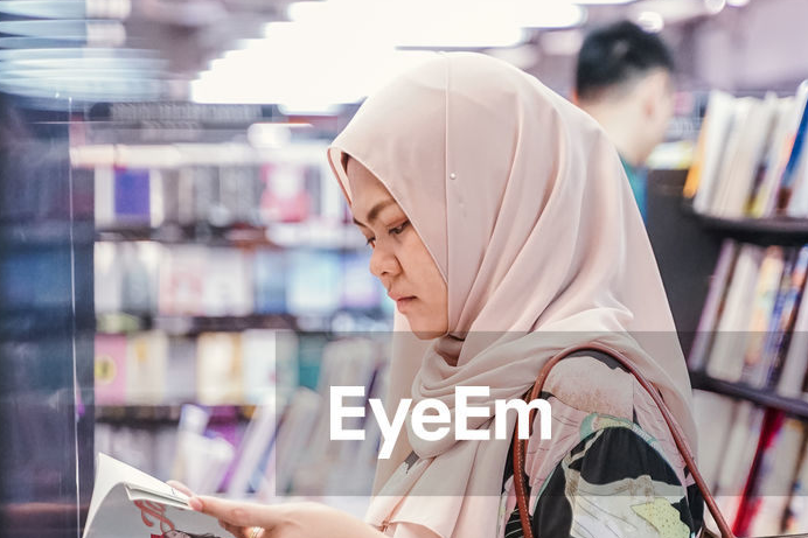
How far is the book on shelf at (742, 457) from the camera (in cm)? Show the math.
Opposite edges: (751, 404), (725, 518)
Actual span: about 27.7 cm
Span in pixels = sqrt((751 - 725)^2 + (518 - 404)^2) = 117 px
Focal length: about 1470 px
Depth = focal length * actual span / span in pixels = 1470 * 27.7 / 117 = 348.0 cm
